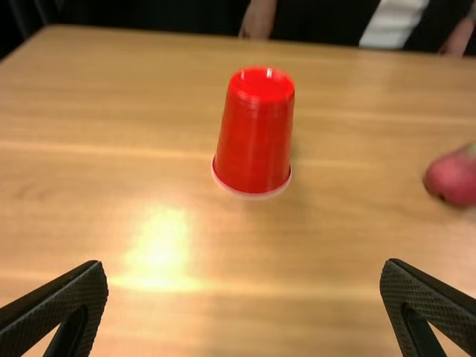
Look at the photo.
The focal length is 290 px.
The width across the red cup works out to 70mm.
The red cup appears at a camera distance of 294mm.
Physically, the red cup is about 133mm in length.
